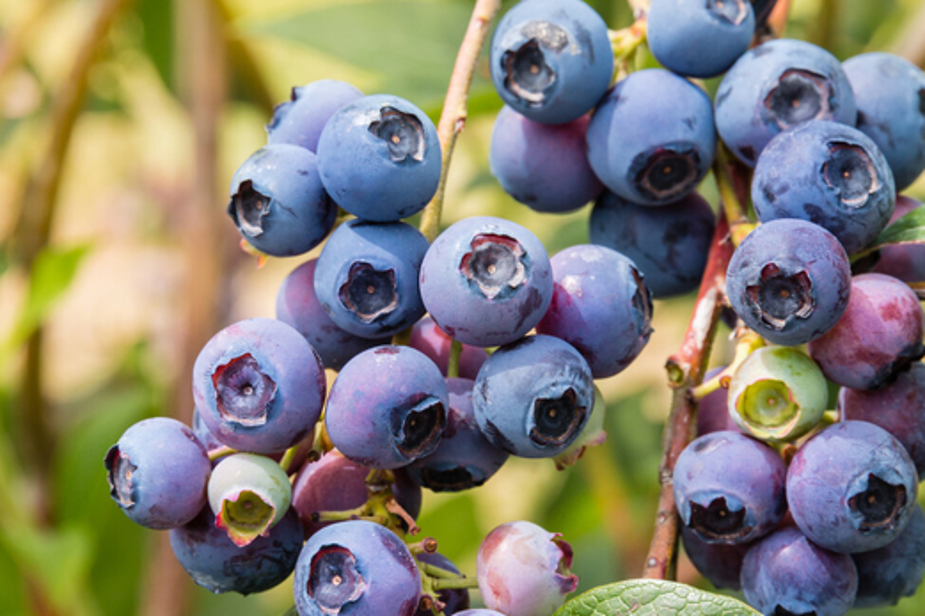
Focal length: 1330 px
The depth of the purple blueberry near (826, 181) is 6 in.
